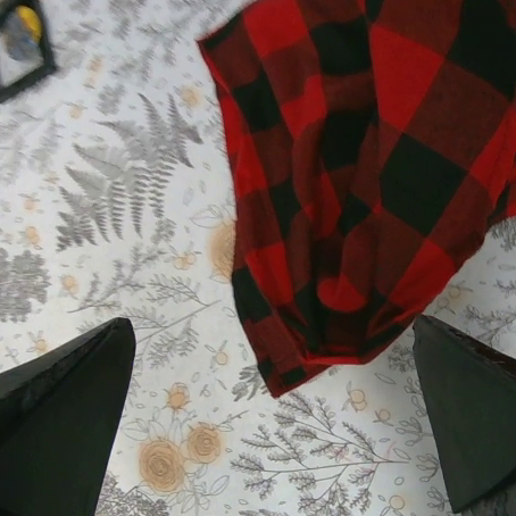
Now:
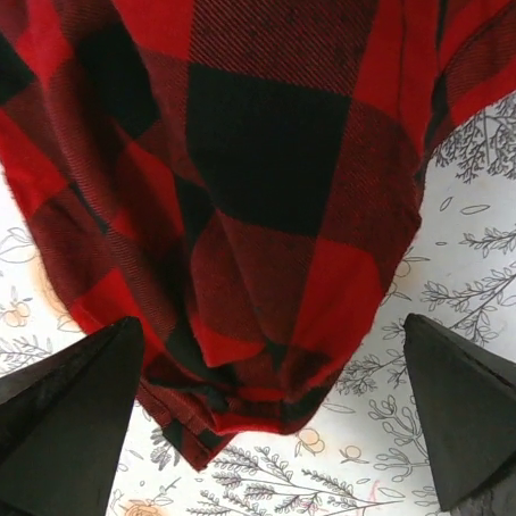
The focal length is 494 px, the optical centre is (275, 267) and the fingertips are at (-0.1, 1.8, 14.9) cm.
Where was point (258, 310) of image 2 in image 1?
[380, 271]
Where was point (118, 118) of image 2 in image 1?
[325, 159]
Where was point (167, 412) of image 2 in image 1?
[265, 351]
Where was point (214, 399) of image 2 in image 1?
[311, 340]
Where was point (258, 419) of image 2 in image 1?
[341, 357]
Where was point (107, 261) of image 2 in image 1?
[275, 237]
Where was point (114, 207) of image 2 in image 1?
[309, 201]
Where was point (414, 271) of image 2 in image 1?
[462, 296]
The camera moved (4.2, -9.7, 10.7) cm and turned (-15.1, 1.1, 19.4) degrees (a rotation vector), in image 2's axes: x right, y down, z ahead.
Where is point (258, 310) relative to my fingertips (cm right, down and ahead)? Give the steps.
Same point in image 1: (380, 271)
Lens distortion: small
Corrected for the turn = (380, 271) rotated by (15.1, -1.1, -19.4) degrees = (347, 105)
Shift in y = 105 - 310 = -205 px
Pixels from centre = 105 - 267 = -162 px
Depth = (focal length * move down - pixels from centre * move ahead) / shift = (494 * (-9.7) - (-162) * 10.7) / (-205) = (-4791.8 - (-1733.4)) / (-205) = -3058.4 / (-205) = 14.9 cm
Right of the camera = (x - centre x) * depth / focal length = (258 - 275) * 14.9 / 494 = -0.5 cm
Down from the camera = (y - centre y) * depth / focal length = (310 - 267) * 14.9 / 494 = 1.3 cm
Offset = (right, down, depth) - fingertips = (-0.5, 1.3, 14.9) - (-0.1, 1.8, 14.9) = (-0.4, -0.5, 0.0) cm
Between the fingers? yes
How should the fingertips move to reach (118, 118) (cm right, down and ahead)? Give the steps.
Same point in image 1: (325, 159)
Lens distortion: small
Corrected for the turn = (325, 159) rotated by (15.1, -1.1, -19.4) degrees = (254, 3)
Shift in x = 254 - 118 = 136 px
Pixels from centre = 254 - 275 = -21 px
Depth = (focal length * move right - pixels from centre * move ahead) / shift = (494 * 4.2 - (-21) * 10.7) / 136 = (2074.8 - (-224.7)) / 136 = 2299.5 / 136 = 16.9 cm
Right of the camera = (x - centre x) * depth / focal length = (118 - 275) * 16.9 / 494 = -5.4 cm
Down from the camera = (y - centre y) * depth / focal length = (118 - 267) * 16.9 / 494 = -5.1 cm
Offset = (right, down, depth) - fingertips = (-5.4, -5.1, 16.9) - (-0.1, 1.8, 14.9) = (-5.3, -6.9, 2.0) cm
Between the fingers? no
